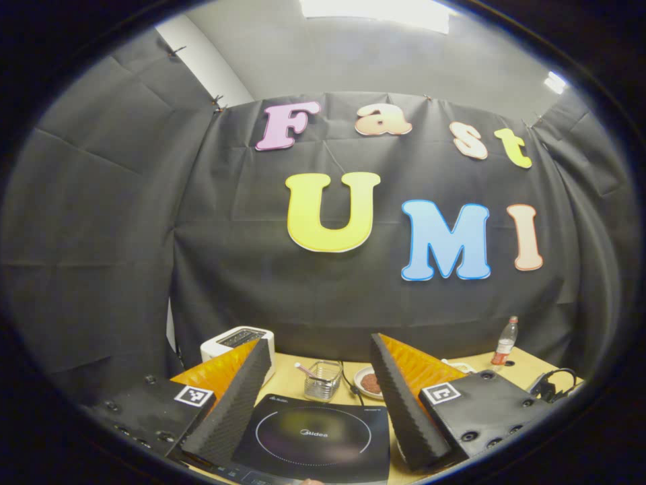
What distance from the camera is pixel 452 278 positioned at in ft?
2.223

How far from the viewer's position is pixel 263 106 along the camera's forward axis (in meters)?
0.958

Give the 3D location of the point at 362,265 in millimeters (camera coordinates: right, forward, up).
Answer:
(137, 733, -88)

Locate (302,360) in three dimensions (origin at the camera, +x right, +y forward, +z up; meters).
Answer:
(-0.072, 0.677, -0.490)

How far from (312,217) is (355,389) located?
2.153 ft

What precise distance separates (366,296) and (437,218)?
0.419 m

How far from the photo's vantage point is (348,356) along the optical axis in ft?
2.267

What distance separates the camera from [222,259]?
0.802 meters

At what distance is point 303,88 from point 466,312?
9.450 feet

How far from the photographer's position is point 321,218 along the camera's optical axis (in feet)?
2.579

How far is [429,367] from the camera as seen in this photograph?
0.295ft

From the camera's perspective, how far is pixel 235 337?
1.672 feet

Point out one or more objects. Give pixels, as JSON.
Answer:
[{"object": "cooktop", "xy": [315, 438]}]

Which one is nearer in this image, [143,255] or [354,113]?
[143,255]

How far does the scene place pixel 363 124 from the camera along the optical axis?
84.3 cm

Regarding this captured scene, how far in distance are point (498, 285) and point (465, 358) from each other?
352mm

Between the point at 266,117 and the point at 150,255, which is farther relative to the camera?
the point at 266,117

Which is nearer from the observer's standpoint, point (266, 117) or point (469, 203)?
point (469, 203)
